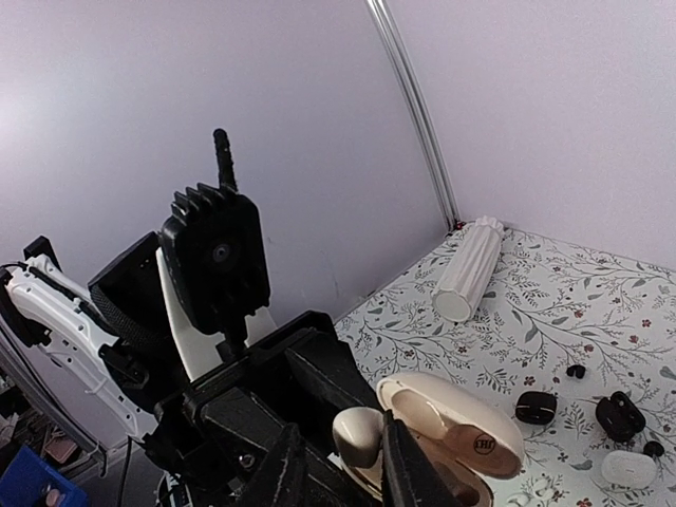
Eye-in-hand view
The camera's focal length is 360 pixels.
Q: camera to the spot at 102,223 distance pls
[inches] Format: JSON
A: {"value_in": 21.2}
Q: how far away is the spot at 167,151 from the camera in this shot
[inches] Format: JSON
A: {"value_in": 22.4}
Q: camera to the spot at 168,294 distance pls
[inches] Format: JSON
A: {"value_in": 5.4}
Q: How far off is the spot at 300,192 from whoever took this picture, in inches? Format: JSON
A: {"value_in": 28.0}
